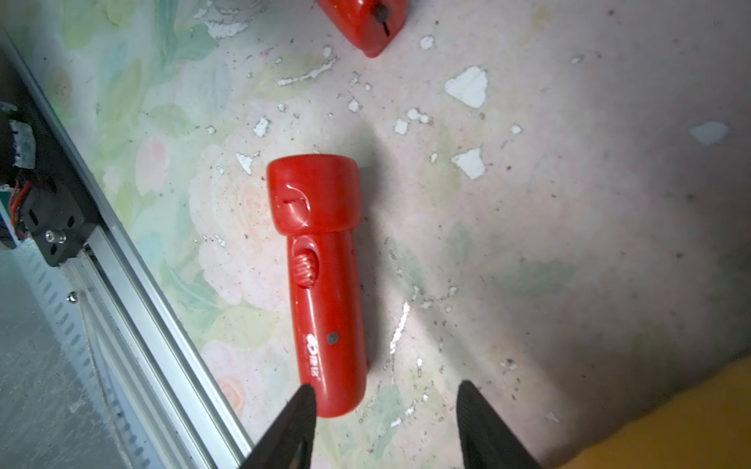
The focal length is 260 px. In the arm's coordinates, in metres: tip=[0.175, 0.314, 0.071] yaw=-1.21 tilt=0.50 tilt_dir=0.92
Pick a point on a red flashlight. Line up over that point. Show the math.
Red flashlight: pixel (314, 183)
Where the gripper would land: (408, 332)
Gap right in the picture: about -0.036 m
Gap up in the picture: about 0.075 m
Picture right, in the arm's axes = (cos(yaw), sin(yaw)) = (cos(-1.21), sin(-1.21)) = (0.353, -0.936)
Picture up, in the arm's axes = (-sin(yaw), cos(yaw)) = (0.936, 0.353)
Move = gap right * picture right + gap up * picture up = -0.036 * (0.353, -0.936) + 0.075 * (0.936, 0.353) = (0.057, 0.060) m
Goal = tip + move = (0.175, 0.314) + (0.057, 0.060) = (0.232, 0.374) m
Length of the move = sqrt(0.057^2 + 0.060^2) = 0.083 m
Lined up before the move (within 0.02 m)? 0.083 >= 0.02, so no
